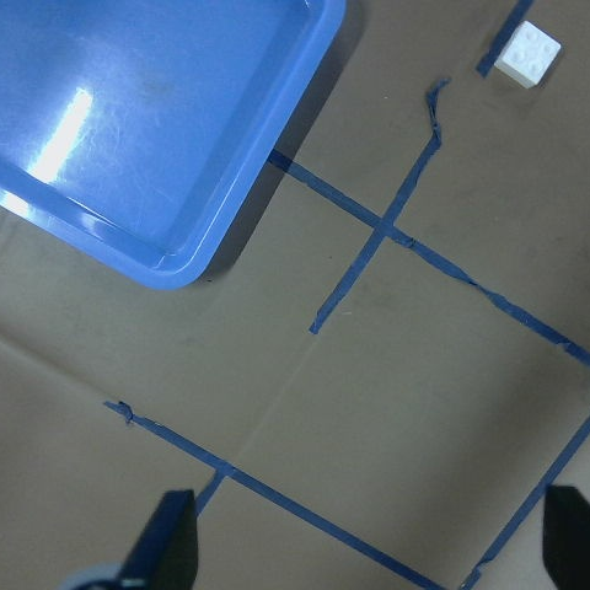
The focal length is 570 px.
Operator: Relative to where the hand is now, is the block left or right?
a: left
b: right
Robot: b
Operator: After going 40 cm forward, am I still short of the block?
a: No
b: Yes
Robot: a
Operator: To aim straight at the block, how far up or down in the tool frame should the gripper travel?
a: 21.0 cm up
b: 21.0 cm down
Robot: a
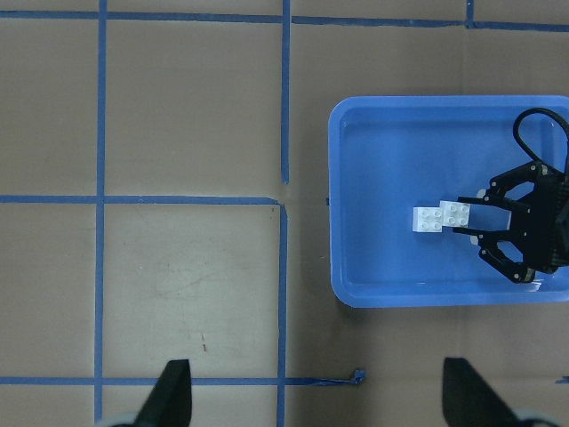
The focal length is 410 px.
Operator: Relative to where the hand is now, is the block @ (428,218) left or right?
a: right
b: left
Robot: a
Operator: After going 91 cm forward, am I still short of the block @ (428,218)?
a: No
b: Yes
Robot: a
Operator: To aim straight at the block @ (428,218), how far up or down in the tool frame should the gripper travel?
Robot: 1.4 cm up
